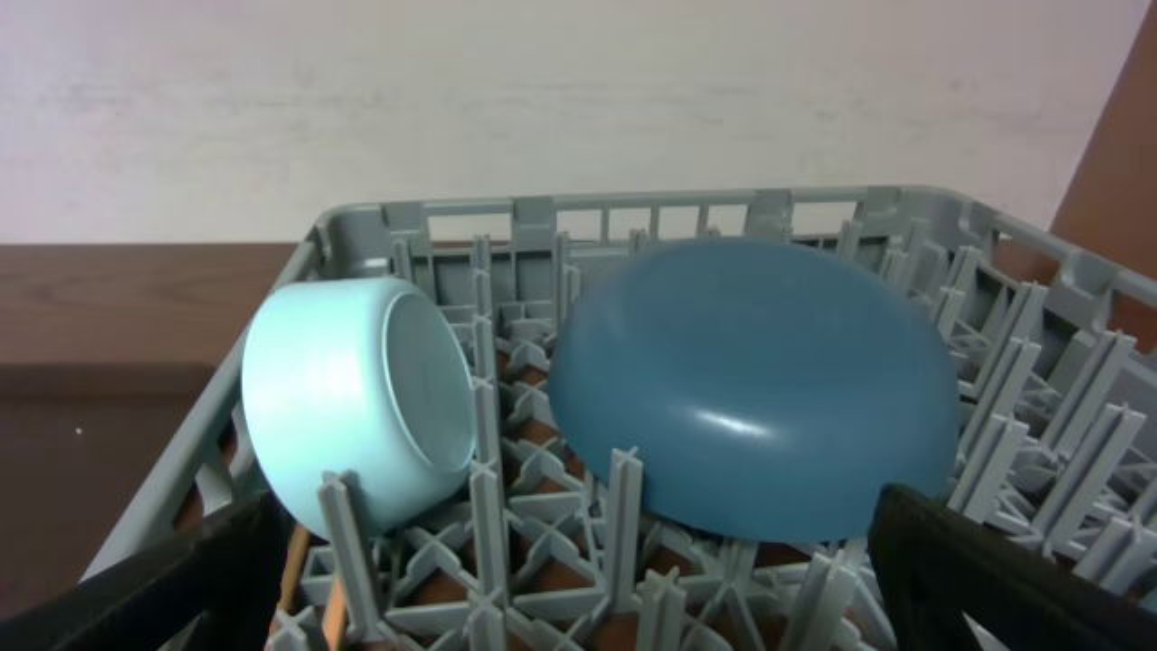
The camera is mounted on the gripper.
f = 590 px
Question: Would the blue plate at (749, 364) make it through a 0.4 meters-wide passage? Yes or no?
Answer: Yes

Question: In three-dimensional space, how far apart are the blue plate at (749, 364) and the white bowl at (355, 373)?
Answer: Roughly 0.154 meters

